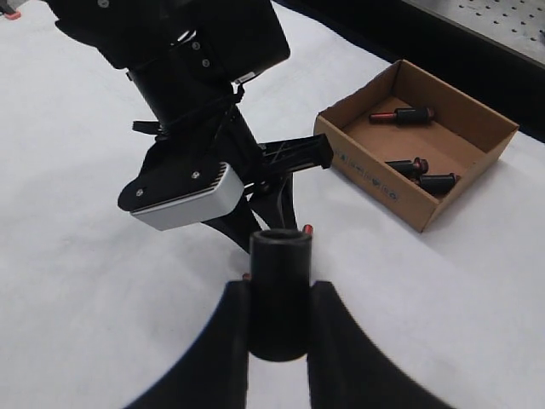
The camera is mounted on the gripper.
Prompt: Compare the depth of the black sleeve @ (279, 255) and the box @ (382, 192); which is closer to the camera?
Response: The black sleeve

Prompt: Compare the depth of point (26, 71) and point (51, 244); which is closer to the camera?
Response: Point (51, 244)

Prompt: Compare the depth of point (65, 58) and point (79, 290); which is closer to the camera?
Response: Point (79, 290)

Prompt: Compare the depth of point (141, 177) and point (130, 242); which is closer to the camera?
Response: Point (141, 177)

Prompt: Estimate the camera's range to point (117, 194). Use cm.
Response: 41.1 centimetres

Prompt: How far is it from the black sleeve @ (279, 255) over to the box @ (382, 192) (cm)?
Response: 30.9 centimetres

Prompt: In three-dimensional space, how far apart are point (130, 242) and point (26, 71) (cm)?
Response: 28.2 centimetres

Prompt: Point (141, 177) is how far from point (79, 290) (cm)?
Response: 16.7 centimetres

